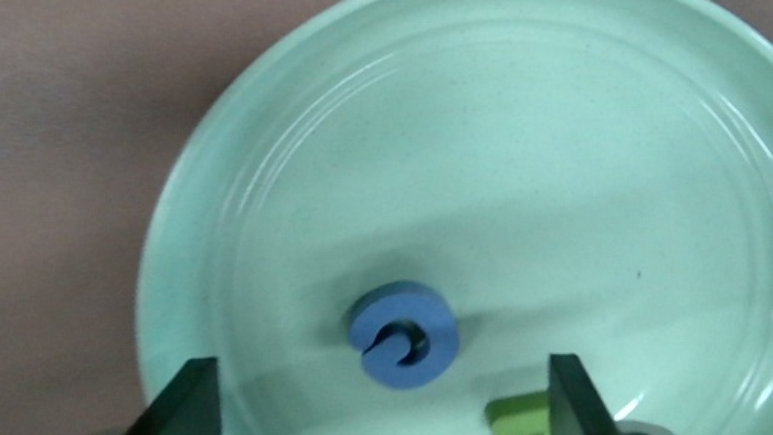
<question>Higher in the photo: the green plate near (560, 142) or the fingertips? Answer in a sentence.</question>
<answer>In the photo, the green plate near (560, 142) appears higher than the fingertips.</answer>
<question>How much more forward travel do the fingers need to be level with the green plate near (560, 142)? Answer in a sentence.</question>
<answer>Ignoring sideways offset, the green plate near (560, 142) is ahead of the fingertips along the gripper's pointing direction by 1.3 cm.</answer>
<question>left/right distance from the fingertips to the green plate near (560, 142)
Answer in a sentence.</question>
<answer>Lining my fingers up with the green plate near (560, 142) takes a sideways move of 5.0 cm to the right.</answer>
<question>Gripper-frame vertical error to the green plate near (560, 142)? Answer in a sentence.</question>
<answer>According to the wrist camera, the green plate near (560, 142) sits relative to the claw's center line at 6.2 cm up.</answer>
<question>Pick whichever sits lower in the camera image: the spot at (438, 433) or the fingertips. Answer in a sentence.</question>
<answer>The spot at (438, 433) is lower in the camera image.</answer>
